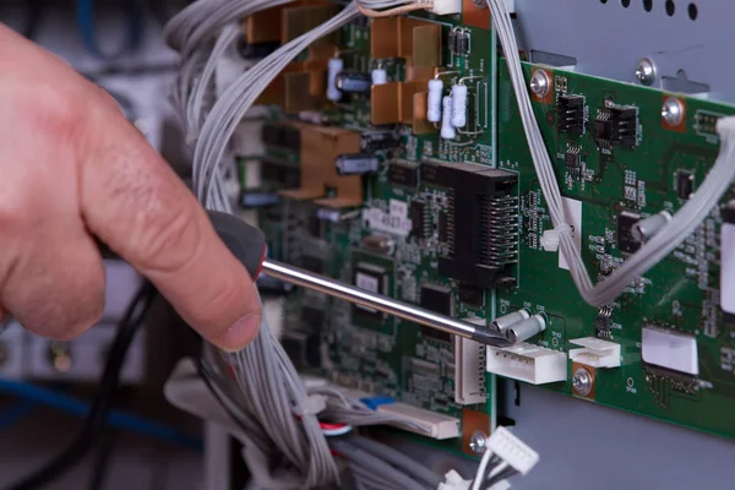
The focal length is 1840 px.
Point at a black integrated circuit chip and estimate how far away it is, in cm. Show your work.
Location: (437, 305)
Edges: (436, 286), (439, 341)
Apparent span = √((439 - 436)² + (341 - 286)²) = 55 px
Actual span ≈ 2.2 cm
Depth = focal length × actual span / apparent span = 1840 × 2.2 / 55 = 73.6 cm
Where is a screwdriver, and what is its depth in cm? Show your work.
Location: (292, 275)
Edges: (216, 230), (507, 346)
Apparent span = √((507 - 216)² + (346 - 230)²) = 313 px
Actual span ≈ 11.4 cm
Depth = focal length × actual span / apparent span = 1840 × 11.4 / 313 = 67.0 cm
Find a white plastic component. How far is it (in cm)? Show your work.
Location: (528, 363)
Edges: (488, 358), (566, 368)
Apparent span = √((566 - 488)² + (368 - 358)²) = 79 px
Actual span ≈ 2.9 cm
Depth = focal length × actual span / apparent span = 1840 × 2.9 / 79 = 67.5 cm
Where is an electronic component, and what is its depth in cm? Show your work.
Location: (479, 224)
Edges: (475, 164), (483, 287)
Apparent span = √((483 - 475)² + (287 - 164)²) = 123 px
Actual span ≈ 4.6 cm
Depth = focal length × actual span / apparent span = 1840 × 4.6 / 123 = 68.8 cm
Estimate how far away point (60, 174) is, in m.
0.544
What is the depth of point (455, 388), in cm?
72.0
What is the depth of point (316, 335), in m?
0.804
